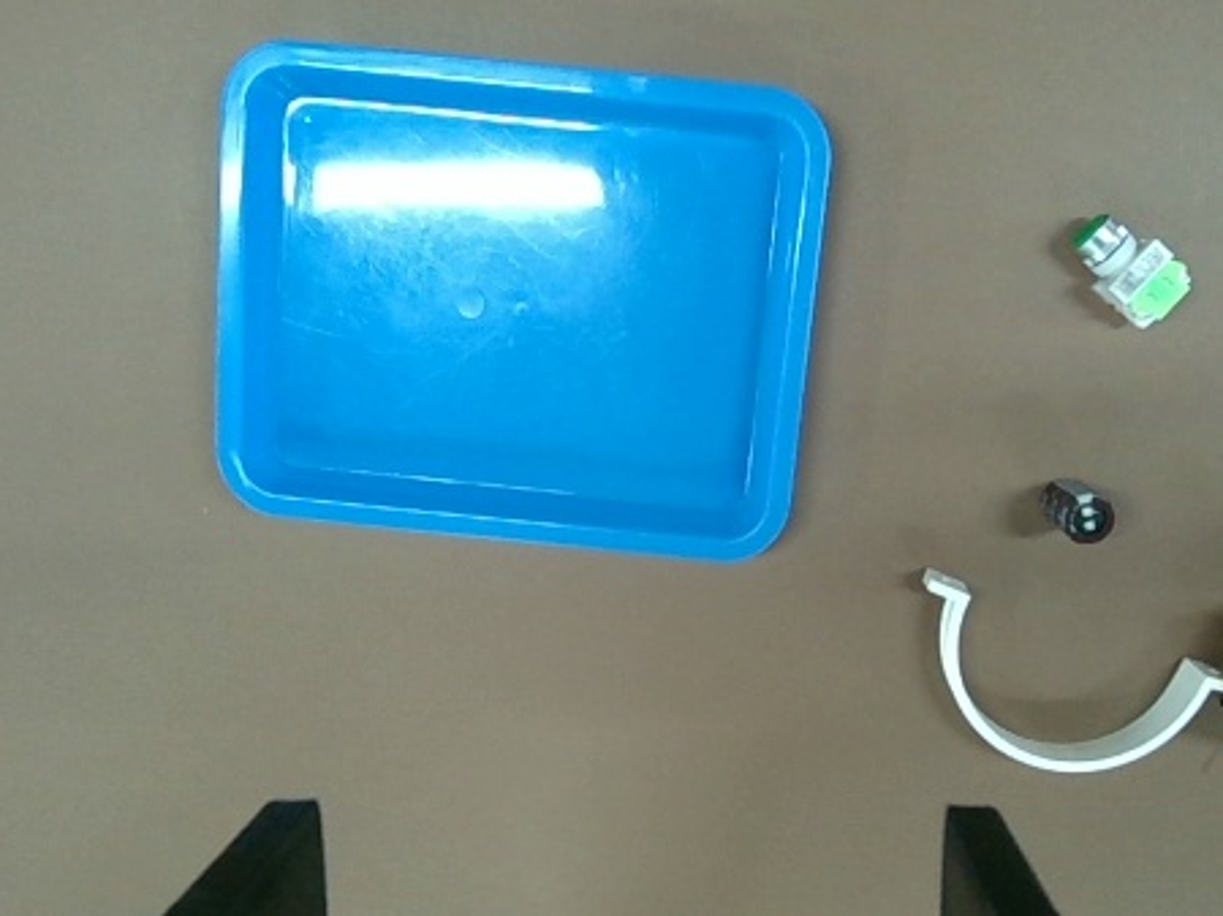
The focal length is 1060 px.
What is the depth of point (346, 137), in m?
0.596
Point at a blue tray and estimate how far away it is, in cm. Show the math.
Position in the image: (517, 292)
Opposite edges: (220, 271), (807, 329)
Apparent span = √((807 − 220)² + (329 − 271)²) = 590 px
Real span ≈ 33.0 cm
Distance from the camera = focal length × real span ÷ apparent span = 1060 × 33.0 ÷ 590 = 59.3 cm
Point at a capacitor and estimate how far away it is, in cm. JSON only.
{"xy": [1080, 512], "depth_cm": 57.7}
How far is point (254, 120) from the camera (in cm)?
57.6
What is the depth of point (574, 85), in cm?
56.4
